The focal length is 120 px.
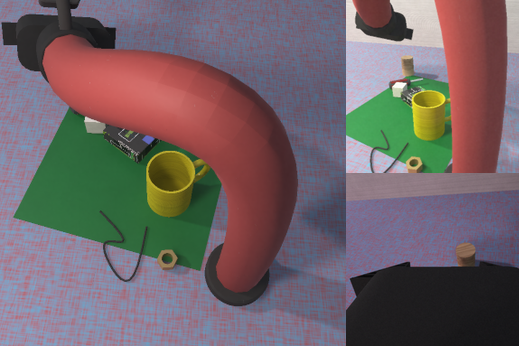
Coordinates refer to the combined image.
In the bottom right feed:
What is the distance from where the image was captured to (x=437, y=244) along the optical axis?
39.4 centimetres

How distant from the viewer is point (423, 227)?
466 mm

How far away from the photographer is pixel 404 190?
62.3cm

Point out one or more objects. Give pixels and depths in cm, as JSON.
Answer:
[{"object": "cylinder", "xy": [465, 254], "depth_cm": 26.4}]

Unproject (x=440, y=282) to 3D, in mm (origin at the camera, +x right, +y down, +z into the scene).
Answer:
(4, 12, 64)

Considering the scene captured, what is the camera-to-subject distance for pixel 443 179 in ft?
1.688

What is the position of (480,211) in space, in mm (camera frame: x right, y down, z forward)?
(178, -177, 437)

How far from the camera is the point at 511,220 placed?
37.6 cm

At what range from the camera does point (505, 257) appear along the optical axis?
309mm

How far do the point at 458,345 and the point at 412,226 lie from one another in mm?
483

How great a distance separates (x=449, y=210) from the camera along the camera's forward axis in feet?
1.603

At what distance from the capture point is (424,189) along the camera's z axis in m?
0.584
